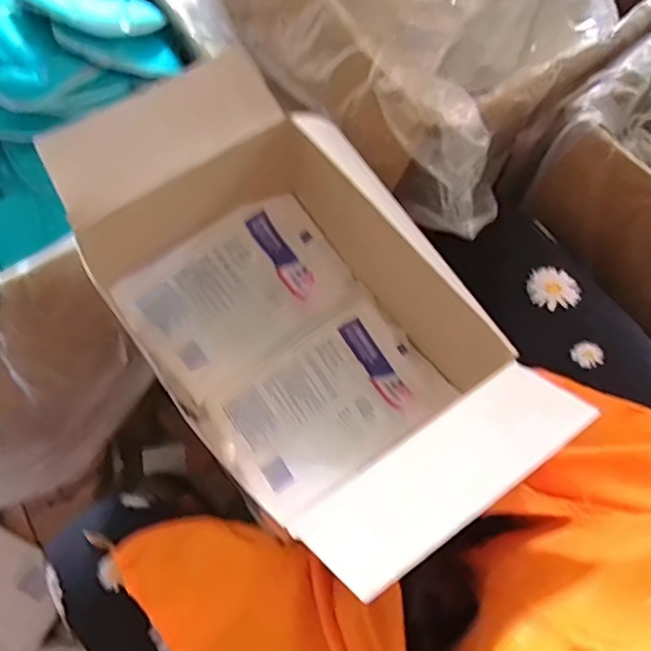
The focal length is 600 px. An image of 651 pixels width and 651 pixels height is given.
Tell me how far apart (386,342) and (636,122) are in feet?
1.222

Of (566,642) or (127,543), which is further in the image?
(127,543)

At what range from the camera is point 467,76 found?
665 mm

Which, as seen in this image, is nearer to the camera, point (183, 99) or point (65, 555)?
point (65, 555)

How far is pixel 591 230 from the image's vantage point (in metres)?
0.599

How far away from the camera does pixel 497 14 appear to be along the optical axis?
66.0 cm

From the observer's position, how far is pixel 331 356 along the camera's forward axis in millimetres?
513

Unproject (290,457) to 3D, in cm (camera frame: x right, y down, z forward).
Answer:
(-2.8, 10.8, 48.4)

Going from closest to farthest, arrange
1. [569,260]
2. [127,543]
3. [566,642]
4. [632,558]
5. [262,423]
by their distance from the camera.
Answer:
[566,642]
[632,558]
[127,543]
[262,423]
[569,260]

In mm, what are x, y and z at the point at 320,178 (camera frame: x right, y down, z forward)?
(-4, -123, 499)

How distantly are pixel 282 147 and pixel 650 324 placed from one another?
399 mm

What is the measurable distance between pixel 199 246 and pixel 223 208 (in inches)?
1.63

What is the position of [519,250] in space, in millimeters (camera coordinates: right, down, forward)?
(180, -69, 553)

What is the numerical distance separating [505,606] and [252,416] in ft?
0.783

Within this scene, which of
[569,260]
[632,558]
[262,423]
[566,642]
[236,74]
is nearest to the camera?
[566,642]

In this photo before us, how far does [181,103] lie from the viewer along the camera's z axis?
61.1cm

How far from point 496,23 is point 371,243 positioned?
359 mm

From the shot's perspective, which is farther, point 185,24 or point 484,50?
point 484,50

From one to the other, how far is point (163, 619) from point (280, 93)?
0.529 metres

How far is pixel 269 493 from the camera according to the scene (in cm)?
47.3

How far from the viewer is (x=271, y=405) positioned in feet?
1.635

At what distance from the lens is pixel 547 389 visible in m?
0.377

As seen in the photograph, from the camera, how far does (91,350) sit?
0.550 metres
